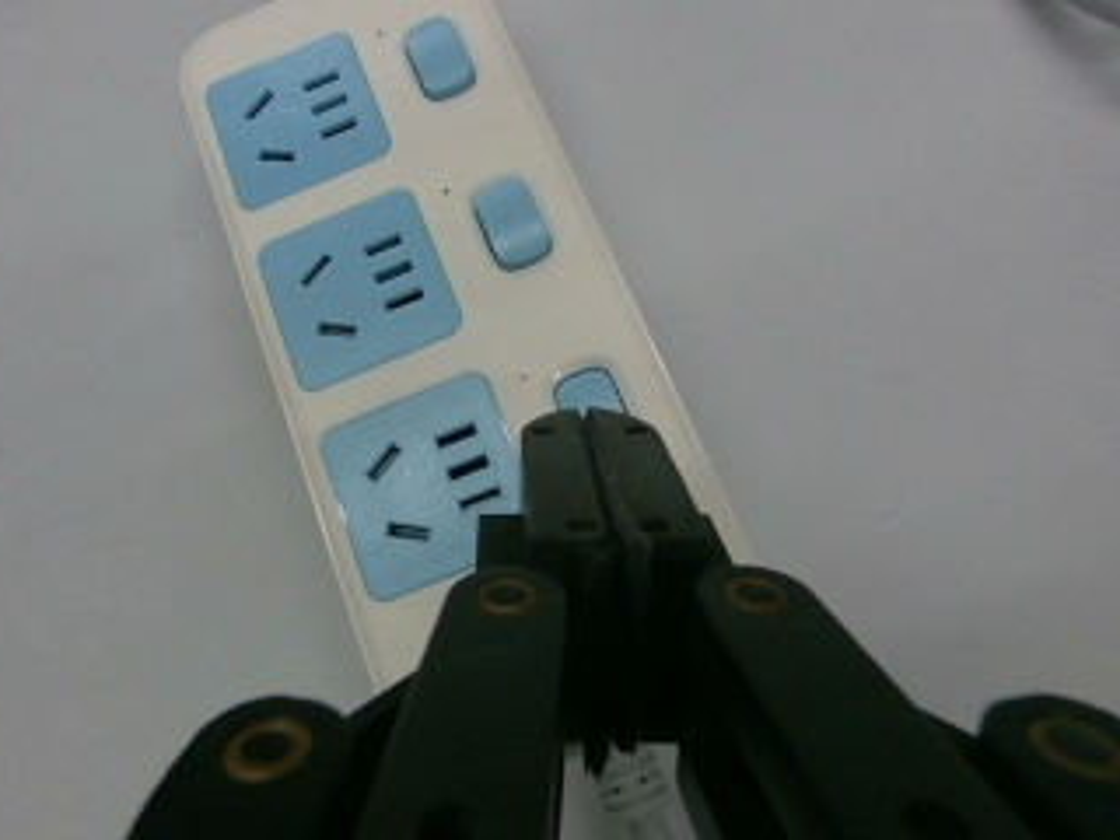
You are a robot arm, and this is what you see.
Q1. Where would the blue switch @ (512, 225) be in the camera's coordinate system (x right, y down, z forward)? Give x, y, z in centimeters.
A1. (-0.2, -3.8, 14.9)

Q2. Output the position of the power strip relative to the camera: x, y, z in centimeters, axes x right, y down, z forward.
A2. (-1.5, -2.0, 14.7)

